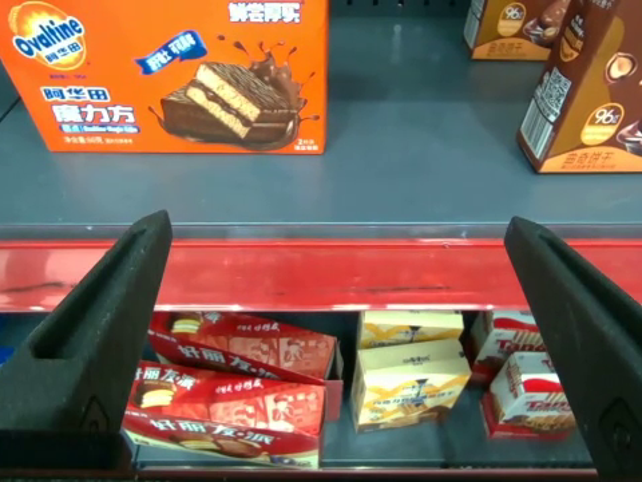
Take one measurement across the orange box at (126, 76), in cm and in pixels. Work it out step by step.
Physical size: about 19.2 cm
Opposite edges: (11, 76), (325, 76)
Apparent size = 325 - 11 = 314 px
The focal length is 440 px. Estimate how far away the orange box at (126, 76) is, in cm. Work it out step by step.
Distance from the camera = focal length * physical size / apparent size = 440 * 19.2 / 314 = 26.9 cm
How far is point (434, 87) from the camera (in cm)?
35.4
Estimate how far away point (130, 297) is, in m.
0.092
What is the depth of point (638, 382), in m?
0.072
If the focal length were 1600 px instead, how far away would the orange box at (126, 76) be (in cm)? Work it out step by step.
Distance from the camera = focal length * physical size / apparent size = 1600 * 19.2 / 314 = 97.8 cm
